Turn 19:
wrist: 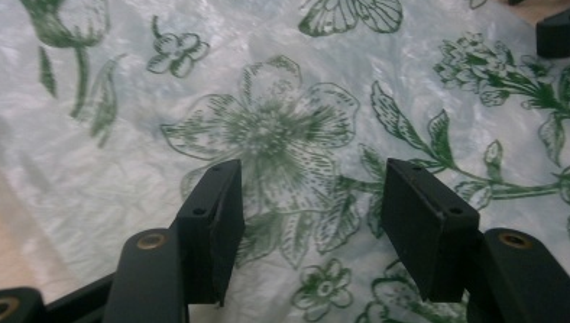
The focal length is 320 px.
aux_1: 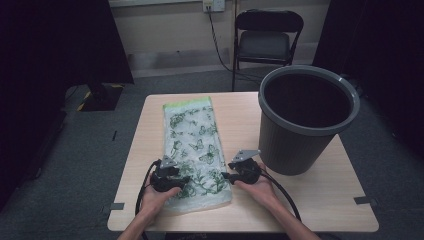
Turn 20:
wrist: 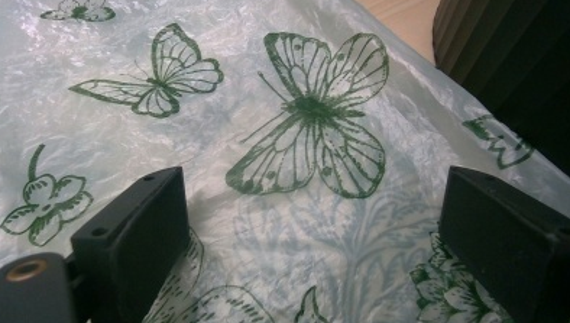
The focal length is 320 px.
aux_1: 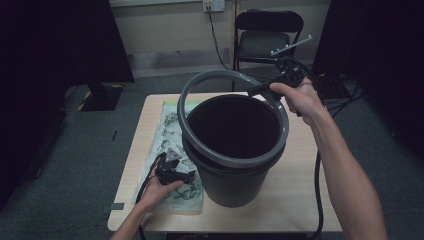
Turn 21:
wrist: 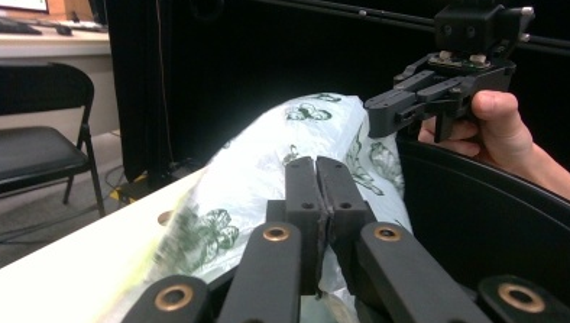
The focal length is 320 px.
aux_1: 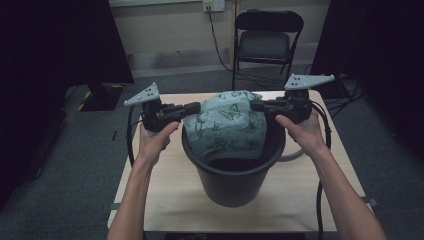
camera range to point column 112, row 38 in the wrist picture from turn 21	47.5 in.
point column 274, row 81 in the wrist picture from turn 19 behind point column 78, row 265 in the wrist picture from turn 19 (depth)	1.1 in.
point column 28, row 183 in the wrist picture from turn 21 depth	39.1 in.
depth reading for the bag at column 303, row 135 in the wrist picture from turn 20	4.8 in.
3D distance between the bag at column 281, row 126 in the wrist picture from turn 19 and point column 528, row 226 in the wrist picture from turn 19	3.4 in.
